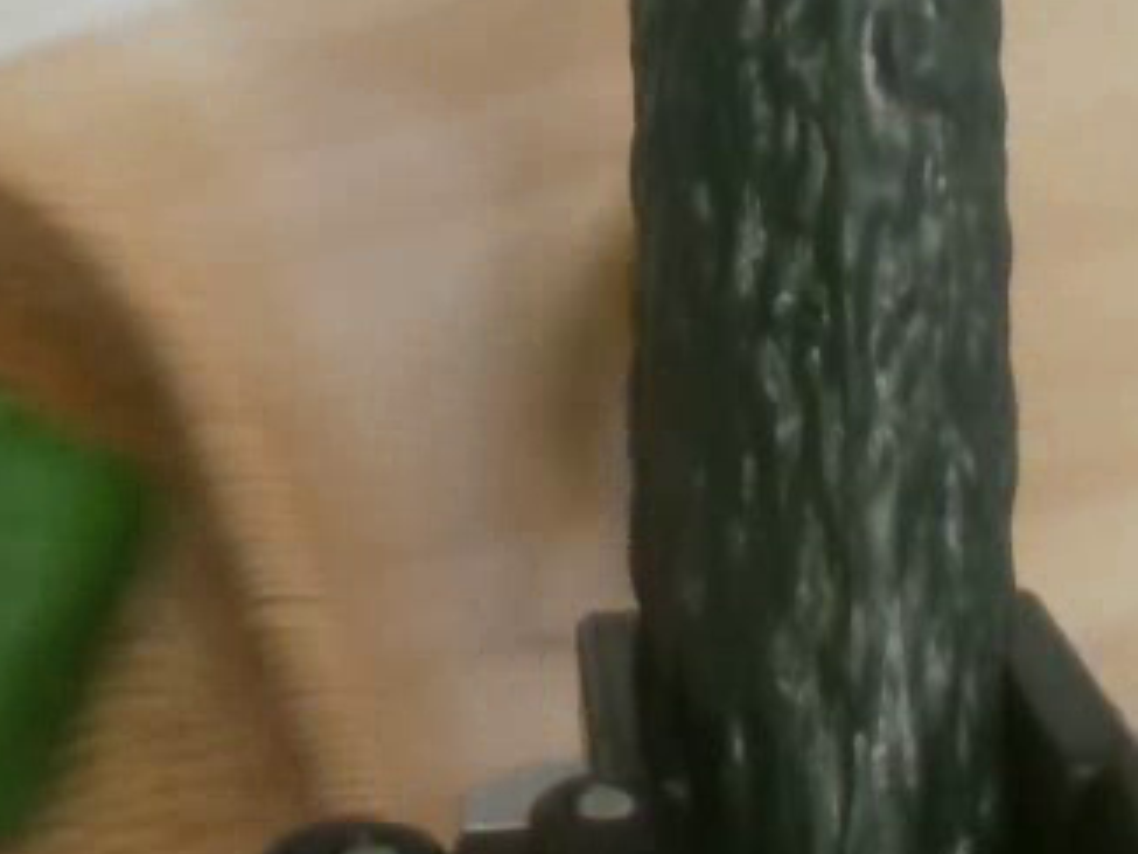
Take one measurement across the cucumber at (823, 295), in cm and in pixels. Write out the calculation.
True span ≈ 2.8 cm
Edge pixels: (639, 295), (1006, 295)
Span in pixels = 1006 − 639 = 367 px
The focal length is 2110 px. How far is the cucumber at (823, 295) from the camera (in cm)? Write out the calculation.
Depth = focal length × true span ÷ span in pixels = 2110 × 2.8 ÷ 367 = 16.1 cm
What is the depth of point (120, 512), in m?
0.41
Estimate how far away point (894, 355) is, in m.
0.16
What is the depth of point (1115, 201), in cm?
40.1
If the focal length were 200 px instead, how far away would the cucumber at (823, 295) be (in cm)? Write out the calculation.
Depth = focal length × true span ÷ span in pixels = 200 × 2.8 ÷ 367 = 1.5 cm
